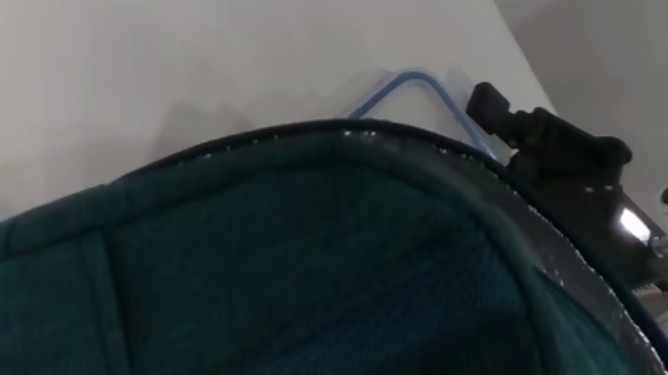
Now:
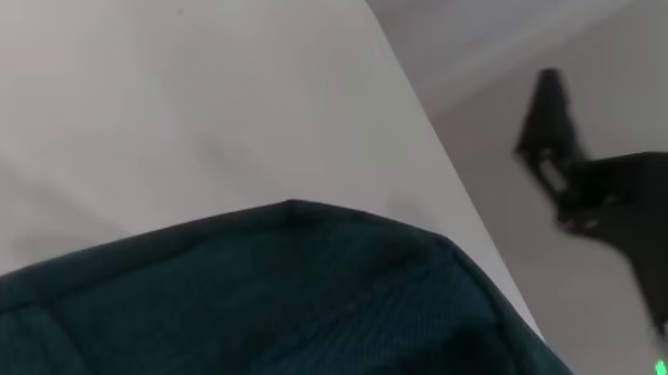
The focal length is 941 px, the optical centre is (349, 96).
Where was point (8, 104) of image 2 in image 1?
[84, 19]
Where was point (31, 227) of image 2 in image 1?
[112, 134]
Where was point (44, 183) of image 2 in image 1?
[122, 94]
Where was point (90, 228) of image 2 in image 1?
[168, 135]
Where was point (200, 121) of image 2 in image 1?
[272, 32]
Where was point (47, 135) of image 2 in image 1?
[123, 48]
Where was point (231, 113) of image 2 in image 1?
[303, 23]
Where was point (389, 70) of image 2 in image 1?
out of view
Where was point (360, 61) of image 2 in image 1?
out of view
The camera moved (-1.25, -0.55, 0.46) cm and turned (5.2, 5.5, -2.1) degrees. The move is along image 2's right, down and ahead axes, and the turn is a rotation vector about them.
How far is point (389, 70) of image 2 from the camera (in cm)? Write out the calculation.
Same point in image 1: out of view, so can't triangulate
Estimated depth: about 84.5 cm
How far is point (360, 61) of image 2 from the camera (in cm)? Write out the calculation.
Same point in image 1: out of view, so can't triangulate
Estimated depth: about 79.7 cm
